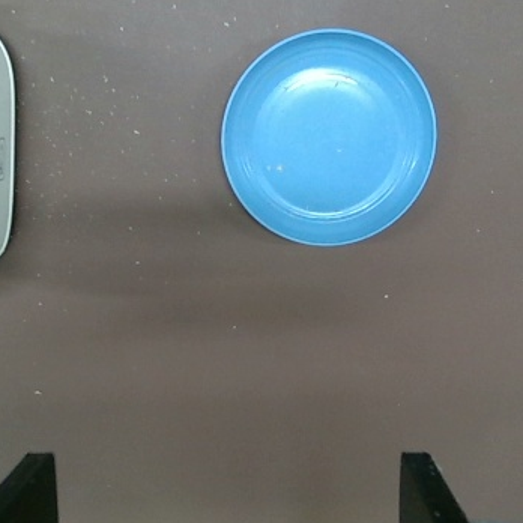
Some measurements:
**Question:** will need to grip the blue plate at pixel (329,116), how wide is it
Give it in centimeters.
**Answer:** 19.8

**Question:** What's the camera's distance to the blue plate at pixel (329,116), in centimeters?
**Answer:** 54.6

